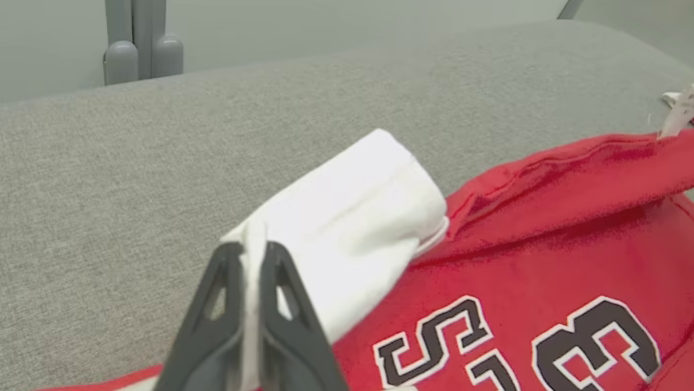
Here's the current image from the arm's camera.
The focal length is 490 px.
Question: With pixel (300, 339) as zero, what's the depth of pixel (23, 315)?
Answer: 10.0 centimetres

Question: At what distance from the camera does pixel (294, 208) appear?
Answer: 14.1 centimetres

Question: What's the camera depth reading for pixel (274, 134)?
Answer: 31.0 centimetres

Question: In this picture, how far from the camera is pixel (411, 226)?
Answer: 16.7 centimetres

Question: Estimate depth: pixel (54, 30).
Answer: 50.0 centimetres

